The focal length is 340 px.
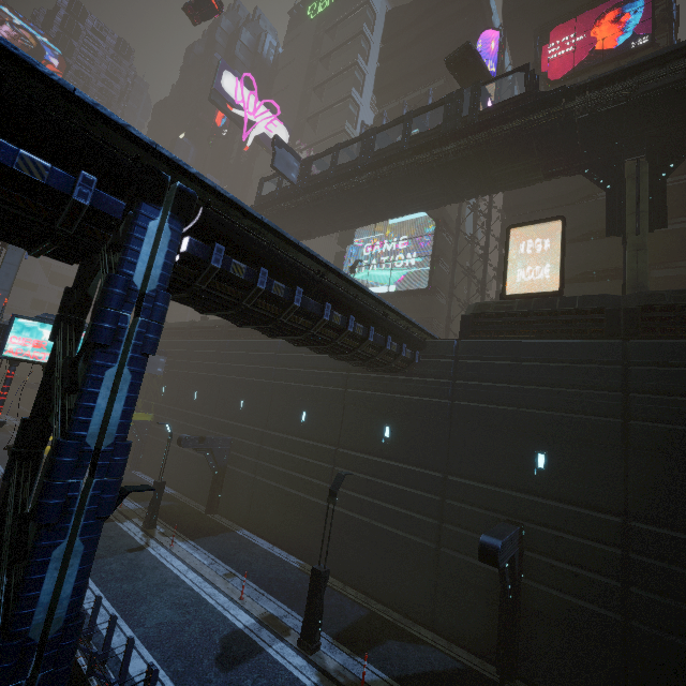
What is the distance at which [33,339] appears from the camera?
38.4ft

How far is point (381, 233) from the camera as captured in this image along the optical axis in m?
34.1

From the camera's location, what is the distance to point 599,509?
1176cm

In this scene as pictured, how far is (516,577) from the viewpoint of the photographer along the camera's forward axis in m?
11.6

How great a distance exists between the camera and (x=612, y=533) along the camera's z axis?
11.1 m

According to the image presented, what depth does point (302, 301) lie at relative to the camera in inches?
403

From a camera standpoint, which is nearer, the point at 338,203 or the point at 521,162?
the point at 521,162

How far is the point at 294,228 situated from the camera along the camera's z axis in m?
31.0

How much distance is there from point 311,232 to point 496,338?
67.3 ft

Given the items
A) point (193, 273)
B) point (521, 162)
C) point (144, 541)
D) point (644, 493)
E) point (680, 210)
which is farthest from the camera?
point (680, 210)

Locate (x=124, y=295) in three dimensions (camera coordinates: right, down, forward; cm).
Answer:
(-410, -90, 645)

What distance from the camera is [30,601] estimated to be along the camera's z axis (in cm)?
543

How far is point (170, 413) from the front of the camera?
29.4 meters

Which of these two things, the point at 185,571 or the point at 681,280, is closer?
the point at 185,571

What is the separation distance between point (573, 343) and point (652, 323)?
2463mm

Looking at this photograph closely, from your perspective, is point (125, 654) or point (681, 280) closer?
point (125, 654)

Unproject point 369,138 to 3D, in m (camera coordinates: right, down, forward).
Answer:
(1.82, -14.17, 23.80)

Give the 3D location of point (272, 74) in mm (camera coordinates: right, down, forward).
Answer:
(-15147, -57928, 74000)

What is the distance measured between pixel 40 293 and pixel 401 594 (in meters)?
93.1

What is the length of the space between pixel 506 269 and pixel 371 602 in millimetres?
16513

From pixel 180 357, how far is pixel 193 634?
909 inches

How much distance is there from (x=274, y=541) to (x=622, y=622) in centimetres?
1555

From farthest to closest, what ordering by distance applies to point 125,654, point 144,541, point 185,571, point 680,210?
1. point 680,210
2. point 144,541
3. point 185,571
4. point 125,654
